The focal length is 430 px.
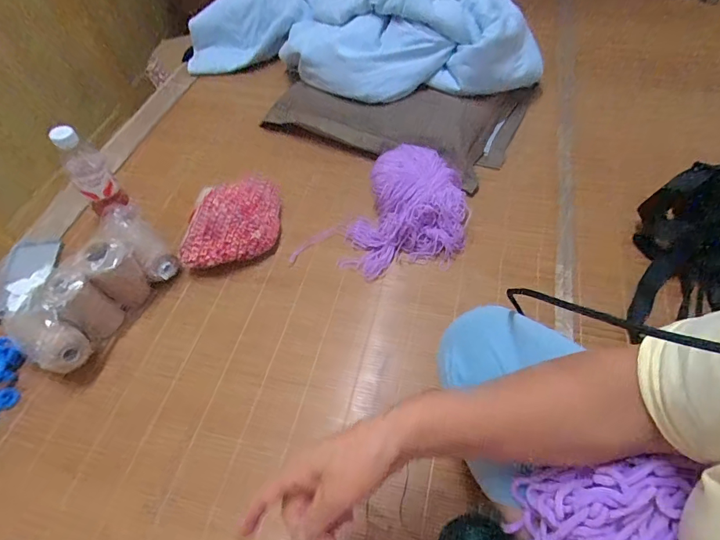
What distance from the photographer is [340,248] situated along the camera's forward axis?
0.739 m

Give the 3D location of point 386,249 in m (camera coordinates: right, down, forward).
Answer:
(0.045, -0.034, 0.694)

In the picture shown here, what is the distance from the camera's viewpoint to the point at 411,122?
898 mm

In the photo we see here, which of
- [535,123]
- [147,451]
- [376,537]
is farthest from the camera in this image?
[535,123]

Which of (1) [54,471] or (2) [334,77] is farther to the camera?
(2) [334,77]

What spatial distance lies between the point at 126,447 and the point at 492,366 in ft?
1.553

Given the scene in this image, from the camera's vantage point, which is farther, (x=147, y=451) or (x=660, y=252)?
(x=660, y=252)

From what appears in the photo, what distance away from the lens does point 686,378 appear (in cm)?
27.0

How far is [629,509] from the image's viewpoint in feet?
1.079

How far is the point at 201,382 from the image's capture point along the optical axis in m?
0.601

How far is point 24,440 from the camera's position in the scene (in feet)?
1.951

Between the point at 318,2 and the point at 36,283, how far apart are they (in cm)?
79.9

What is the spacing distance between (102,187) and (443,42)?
64.2 centimetres

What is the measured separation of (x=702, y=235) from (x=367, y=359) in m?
0.557

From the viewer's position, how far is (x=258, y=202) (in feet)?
2.357

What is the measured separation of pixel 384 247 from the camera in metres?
0.694

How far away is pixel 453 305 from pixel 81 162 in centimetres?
61.9

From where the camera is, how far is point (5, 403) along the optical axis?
0.620 metres

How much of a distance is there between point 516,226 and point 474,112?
267 mm

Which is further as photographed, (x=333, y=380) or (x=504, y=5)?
(x=504, y=5)

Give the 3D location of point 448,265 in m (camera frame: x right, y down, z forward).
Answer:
(0.148, -0.007, 0.692)

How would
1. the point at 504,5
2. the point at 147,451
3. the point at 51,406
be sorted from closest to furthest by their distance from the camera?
the point at 147,451 → the point at 51,406 → the point at 504,5

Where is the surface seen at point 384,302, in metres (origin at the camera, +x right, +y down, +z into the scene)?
(0.040, 0.050, 0.649)
